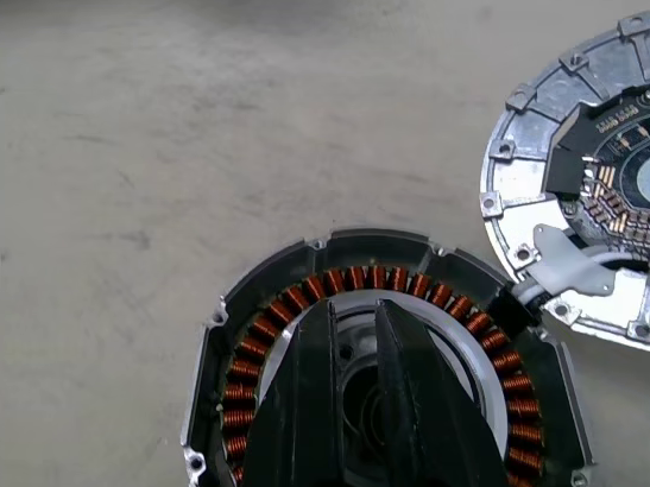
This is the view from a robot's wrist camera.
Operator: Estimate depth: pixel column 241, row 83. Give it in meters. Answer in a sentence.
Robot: The depth of pixel column 241, row 83 is 0.168 m.
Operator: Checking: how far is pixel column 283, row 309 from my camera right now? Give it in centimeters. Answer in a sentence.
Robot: From where the picture was taken, pixel column 283, row 309 is about 10.2 cm away.
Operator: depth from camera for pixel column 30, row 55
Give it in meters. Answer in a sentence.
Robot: The z-distance from the camera to pixel column 30, row 55 is 0.169 m.
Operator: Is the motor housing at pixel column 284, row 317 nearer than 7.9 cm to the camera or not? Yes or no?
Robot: no
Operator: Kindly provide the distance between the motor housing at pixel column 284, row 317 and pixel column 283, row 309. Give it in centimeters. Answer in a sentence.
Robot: A string stretched from the motor housing at pixel column 284, row 317 to pixel column 283, row 309 would measure 0.2 cm.
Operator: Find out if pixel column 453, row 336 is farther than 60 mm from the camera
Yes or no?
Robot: yes
